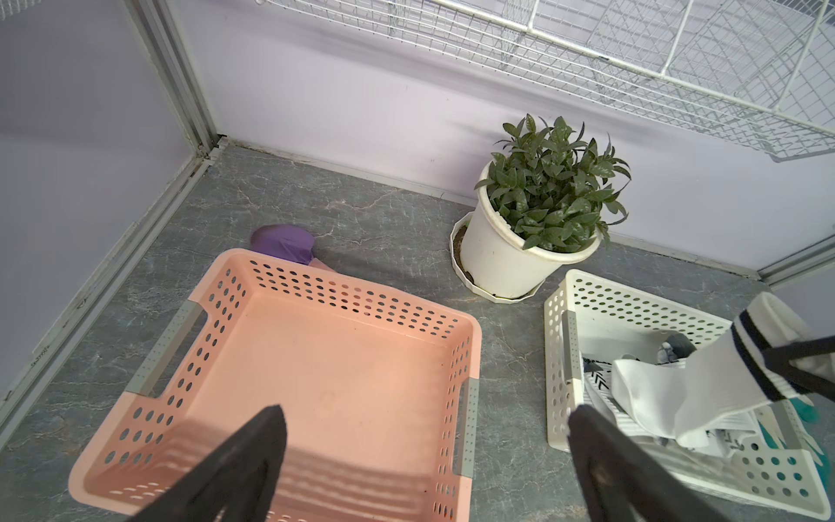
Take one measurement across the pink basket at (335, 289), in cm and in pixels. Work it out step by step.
Real size ≈ 30.7 cm
Edge pixels: (131, 378), (477, 396)
Size in pixels = sqrt((477 - 131)^2 + (396 - 378)^2) = 346 px
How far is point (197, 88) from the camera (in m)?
0.462
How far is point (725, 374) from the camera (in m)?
0.276
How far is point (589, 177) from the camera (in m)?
0.339
